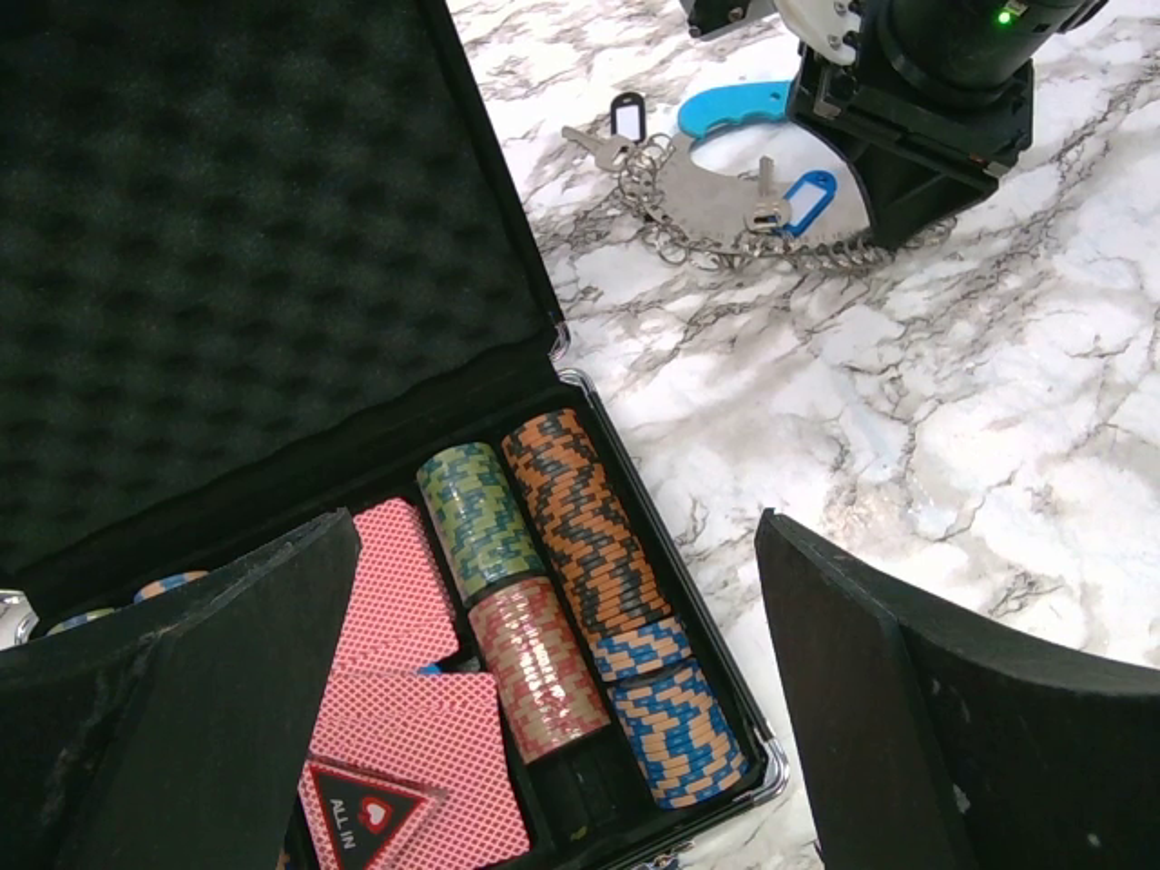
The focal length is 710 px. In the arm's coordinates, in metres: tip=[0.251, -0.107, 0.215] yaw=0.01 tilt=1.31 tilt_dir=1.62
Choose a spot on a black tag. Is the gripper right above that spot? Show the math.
Black tag: pixel (365, 811)
Where the gripper would land: (618, 645)
Offset right in the image ~ -0.110 m
Offset up in the image ~ -0.063 m
Image right, in the arm's axes = (cos(yaw), sin(yaw)) = (cos(0.01), sin(0.01)) = (1.000, 0.010)
Image up, in the arm's axes = (-sin(yaw), cos(yaw)) = (-0.010, 1.000)
Move = offset right * image right + offset up * image up = -0.110 * (1.000, 0.010) + (-0.063) * (-0.010, 1.000) = (-0.109, -0.064) m
Target = tip + move = (0.251, -0.107) + (-0.109, -0.064) = (0.142, -0.171) m
Distance to move = sqrt((-0.109)**2 + (-0.064)**2) = 0.126 m
Lined up (within 0.02 m)? 0.126 >= 0.02, so no
